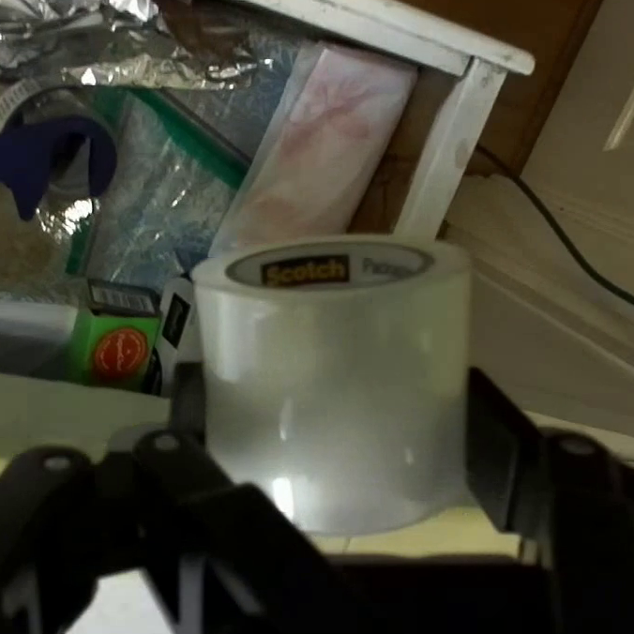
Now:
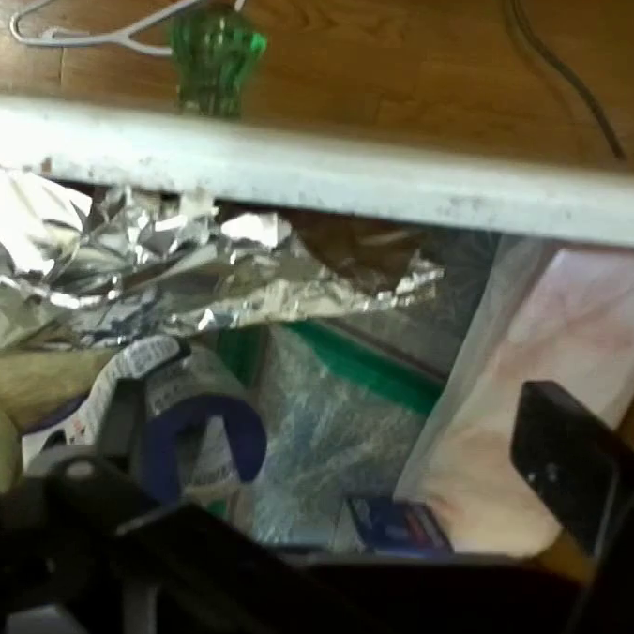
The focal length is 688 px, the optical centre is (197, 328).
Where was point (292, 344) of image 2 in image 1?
[146, 116]
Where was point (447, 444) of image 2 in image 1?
[248, 205]
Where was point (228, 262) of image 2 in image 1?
[110, 29]
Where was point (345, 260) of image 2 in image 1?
[192, 40]
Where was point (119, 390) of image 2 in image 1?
moved
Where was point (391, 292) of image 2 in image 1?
[220, 73]
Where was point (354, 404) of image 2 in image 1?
[186, 173]
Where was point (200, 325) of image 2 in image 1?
[82, 79]
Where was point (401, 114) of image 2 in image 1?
hidden
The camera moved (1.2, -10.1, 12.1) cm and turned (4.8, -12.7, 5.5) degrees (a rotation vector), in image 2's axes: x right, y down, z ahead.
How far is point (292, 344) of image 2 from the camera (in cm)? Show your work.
In image 1: (146, 116)
Lens distortion: small
With the camera's turn undone = (146, 116) rotated by (-4.8, 12.7, -5.5) degrees = (281, 175)
Parallax in y = 175 - 344 = -169 px
Pixels from centre = 175 - 328 = -153 px
Depth = (focal length * move down - pixels from centre * move ahead) / parallax = (688 * (-10.1) - (-153) * 12.1) / (-169) = (-6948.8 - (-1851.3)) / (-169) = -5097.5 / (-169) = 30.2 cm
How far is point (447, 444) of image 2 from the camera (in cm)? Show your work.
In image 1: (248, 205)
Lens distortion: small
With the camera's turn undone = (248, 205) rotated by (-4.8, 12.7, -5.5) degrees = (395, 248)
Parallax in y = 248 - 444 = -196 px
Pixels from centre = 248 - 328 = -80 px
Depth = (focal length * move down - pixels from centre * move ahead) / parallax = (688 * (-10.1) - (-80) * 12.1) / (-196) = (-6948.8 - (-968)) / (-196) = -5980.8 / (-196) = 30.5 cm
